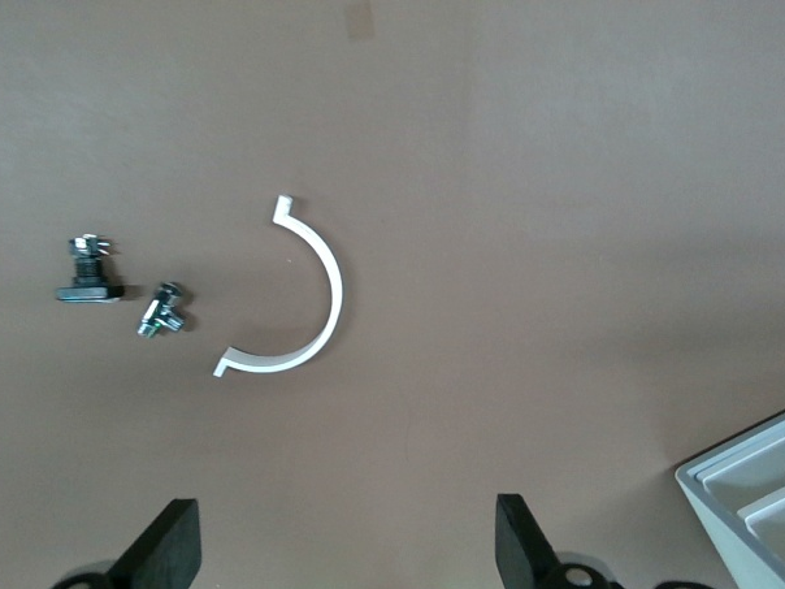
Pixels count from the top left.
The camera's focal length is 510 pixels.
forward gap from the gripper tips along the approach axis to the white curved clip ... 35.3 cm
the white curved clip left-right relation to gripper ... left
